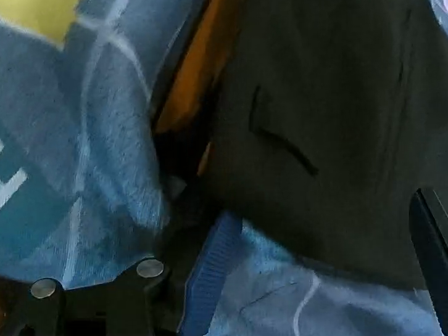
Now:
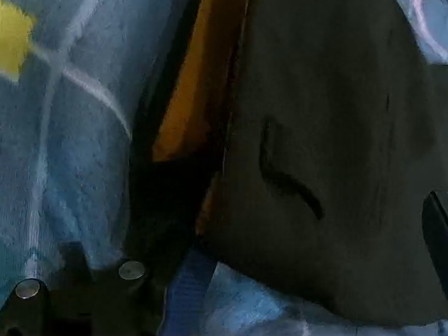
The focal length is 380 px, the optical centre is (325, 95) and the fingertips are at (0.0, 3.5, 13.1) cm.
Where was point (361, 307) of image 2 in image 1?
[367, 268]
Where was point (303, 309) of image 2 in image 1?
[317, 260]
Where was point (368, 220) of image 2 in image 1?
[374, 185]
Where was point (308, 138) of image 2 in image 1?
[308, 110]
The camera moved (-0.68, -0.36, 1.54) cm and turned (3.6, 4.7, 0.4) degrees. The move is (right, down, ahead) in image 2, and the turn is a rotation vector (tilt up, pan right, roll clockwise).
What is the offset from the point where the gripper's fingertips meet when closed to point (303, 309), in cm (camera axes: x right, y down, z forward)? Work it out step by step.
Same point in image 1: (317, 260)
Lens distortion: too large to triangulate
Estimated depth ≈ 13.4 cm
Right of the camera ≈ -0.9 cm
Down from the camera ≈ 8.5 cm
Offset = (right, down, depth) − fingertips = (-0.9, 8.5, 13.4) − (0.0, 3.5, 13.1) = (-0.9, 5.0, 0.3) cm
Between the fingers? no
